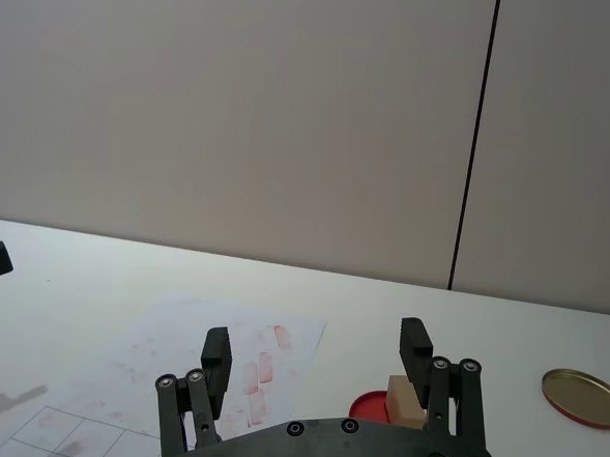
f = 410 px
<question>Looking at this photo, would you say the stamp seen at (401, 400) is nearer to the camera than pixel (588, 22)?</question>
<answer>yep</answer>
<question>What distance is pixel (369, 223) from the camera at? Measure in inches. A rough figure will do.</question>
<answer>21 inches</answer>
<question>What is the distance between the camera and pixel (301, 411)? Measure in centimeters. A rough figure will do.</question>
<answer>35 centimeters</answer>
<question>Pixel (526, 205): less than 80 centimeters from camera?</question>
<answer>yep</answer>
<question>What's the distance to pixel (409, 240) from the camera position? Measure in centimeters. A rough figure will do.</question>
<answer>53 centimeters</answer>
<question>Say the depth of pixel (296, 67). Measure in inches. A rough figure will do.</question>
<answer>19 inches</answer>
